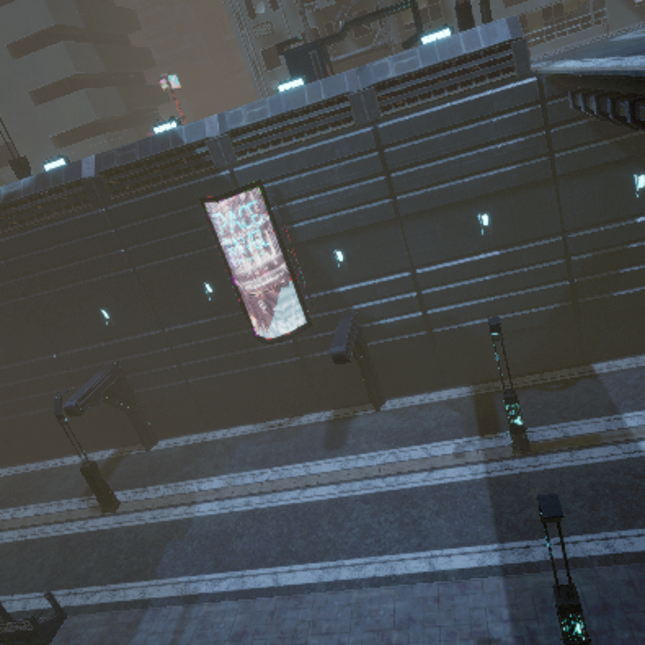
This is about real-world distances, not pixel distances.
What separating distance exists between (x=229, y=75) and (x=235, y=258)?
161ft

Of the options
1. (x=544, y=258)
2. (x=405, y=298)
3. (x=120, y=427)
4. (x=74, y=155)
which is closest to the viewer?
(x=544, y=258)

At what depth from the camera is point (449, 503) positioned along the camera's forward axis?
58.4ft

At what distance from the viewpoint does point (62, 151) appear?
3663cm

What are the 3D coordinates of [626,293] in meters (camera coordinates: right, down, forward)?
(12.10, -1.22, 20.29)

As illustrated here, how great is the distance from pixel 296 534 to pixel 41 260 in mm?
16564

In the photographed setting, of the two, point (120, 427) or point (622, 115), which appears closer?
point (622, 115)

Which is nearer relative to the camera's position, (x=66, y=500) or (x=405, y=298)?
(x=405, y=298)

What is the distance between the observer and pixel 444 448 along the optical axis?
20305 millimetres

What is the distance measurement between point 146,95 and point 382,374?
3217 cm

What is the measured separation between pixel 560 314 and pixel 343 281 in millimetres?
9074

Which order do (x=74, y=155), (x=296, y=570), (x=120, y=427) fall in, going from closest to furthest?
(x=296, y=570) → (x=120, y=427) → (x=74, y=155)

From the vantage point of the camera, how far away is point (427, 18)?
2941cm

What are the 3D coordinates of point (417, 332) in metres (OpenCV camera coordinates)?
(4.18, 0.35, 22.72)

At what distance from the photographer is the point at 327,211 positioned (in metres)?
20.9

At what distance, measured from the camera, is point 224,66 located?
62.7m

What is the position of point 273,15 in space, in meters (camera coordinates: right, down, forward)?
(-2.91, -18.62, 30.61)

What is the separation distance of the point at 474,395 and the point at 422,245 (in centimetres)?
697

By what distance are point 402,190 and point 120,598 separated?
58.5 feet

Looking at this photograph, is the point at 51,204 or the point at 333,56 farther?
the point at 333,56

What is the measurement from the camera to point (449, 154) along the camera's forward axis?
1915 cm

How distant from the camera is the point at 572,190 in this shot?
1912cm

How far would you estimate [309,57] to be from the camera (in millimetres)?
20935
